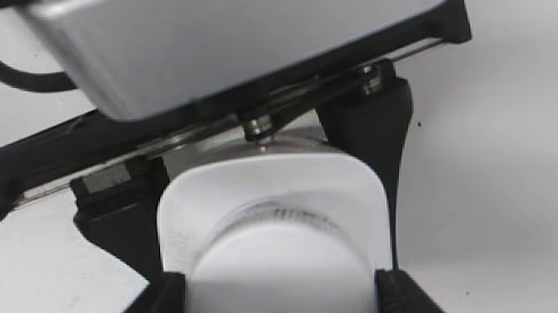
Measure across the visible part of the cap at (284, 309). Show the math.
Actual size: about 3.7 cm
Edge pixels: (186, 309), (375, 309)
Apparent size = 375 - 186 = 189 px
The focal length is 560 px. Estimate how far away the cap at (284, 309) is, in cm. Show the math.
Distance from the camera = focal length * actual size / apparent size = 560 * 3.7 / 189 = 11.0 cm
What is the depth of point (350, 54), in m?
0.160
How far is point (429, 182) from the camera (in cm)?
23.3
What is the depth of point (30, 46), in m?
0.225
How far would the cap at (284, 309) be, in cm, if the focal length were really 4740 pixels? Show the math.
Distance from the camera = focal length * actual size / apparent size = 4740 * 3.7 / 189 = 92.8 cm
